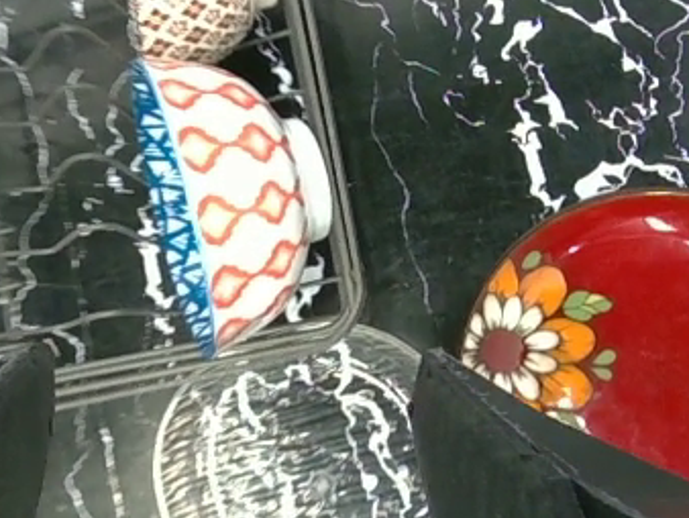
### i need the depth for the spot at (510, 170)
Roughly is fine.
38 centimeters

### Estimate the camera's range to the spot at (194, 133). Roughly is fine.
25 centimeters

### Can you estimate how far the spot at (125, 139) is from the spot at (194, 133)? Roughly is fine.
17 centimeters

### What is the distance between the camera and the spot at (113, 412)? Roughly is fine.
39 centimeters

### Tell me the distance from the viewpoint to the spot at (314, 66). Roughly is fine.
40 centimeters

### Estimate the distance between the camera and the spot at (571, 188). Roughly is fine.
37 centimeters

